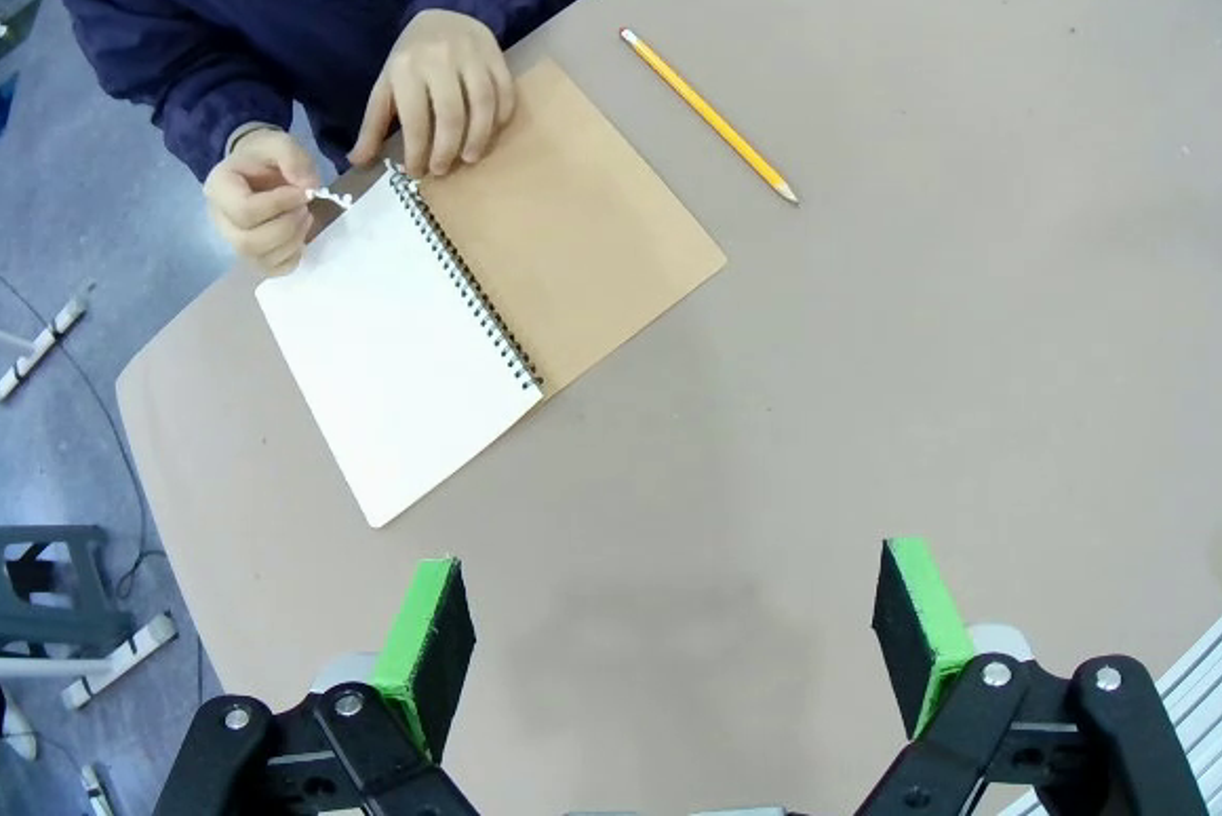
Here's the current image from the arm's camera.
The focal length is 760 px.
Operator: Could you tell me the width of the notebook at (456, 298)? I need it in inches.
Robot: about 11 inches
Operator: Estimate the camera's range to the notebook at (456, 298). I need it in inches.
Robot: about 19 inches
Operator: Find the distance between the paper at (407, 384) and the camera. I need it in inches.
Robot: about 19 inches
